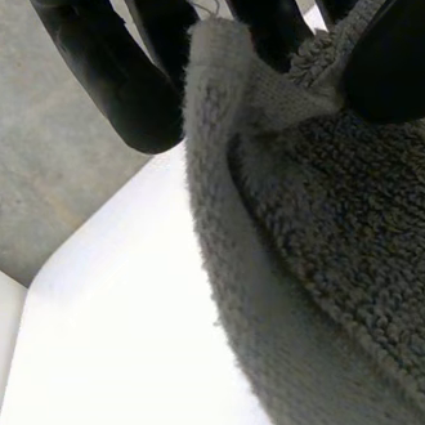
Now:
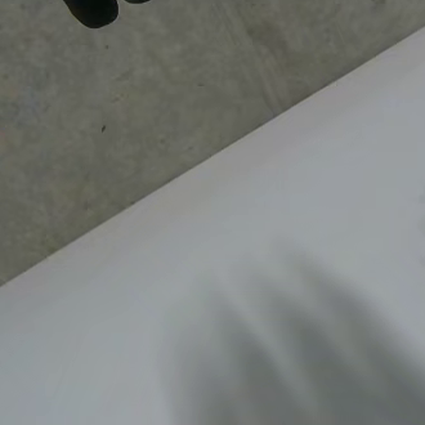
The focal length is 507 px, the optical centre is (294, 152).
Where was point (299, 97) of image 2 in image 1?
out of view
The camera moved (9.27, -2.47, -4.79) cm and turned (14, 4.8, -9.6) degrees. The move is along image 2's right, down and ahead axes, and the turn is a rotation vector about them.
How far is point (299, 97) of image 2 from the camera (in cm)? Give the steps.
Same point in image 1: out of view, so can't triangulate
Depth by eye ~ 70.6 cm
